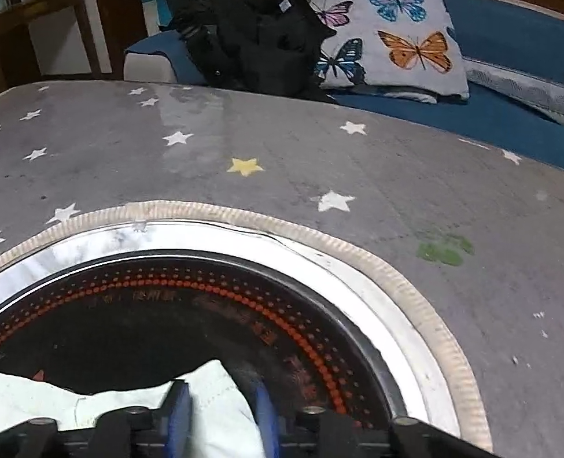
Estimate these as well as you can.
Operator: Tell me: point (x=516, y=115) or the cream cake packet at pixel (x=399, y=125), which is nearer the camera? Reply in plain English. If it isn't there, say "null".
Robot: null
